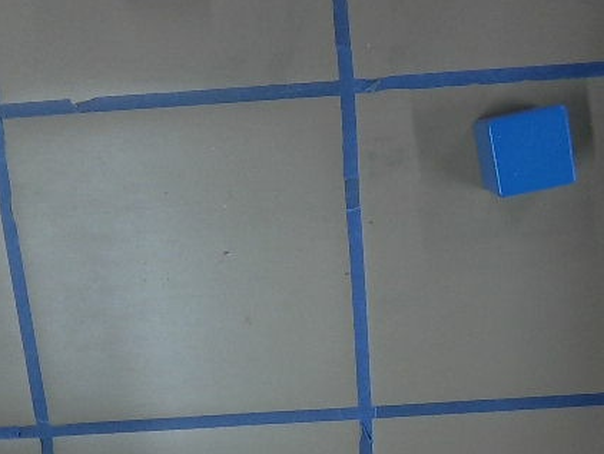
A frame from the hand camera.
Does point (560, 175) or point (215, 265) sit farther from the camera?
A: point (560, 175) B: point (215, 265)
B: point (215, 265)
Next, the distance between point (551, 155) and point (322, 218).
A: 9.7 cm B: 16.2 cm
B: 16.2 cm
Looking at this photo, what's the depth of point (259, 174)?
A: 47.4 cm B: 99.2 cm
A: 47.4 cm
Let me know the depth of point (551, 155).
A: 88.0 cm B: 411.3 cm C: 40.7 cm D: 190.3 cm
C: 40.7 cm
Tell me the distance from the viewpoint to point (322, 218).
A: 86.1 cm B: 47.5 cm C: 26.2 cm
B: 47.5 cm
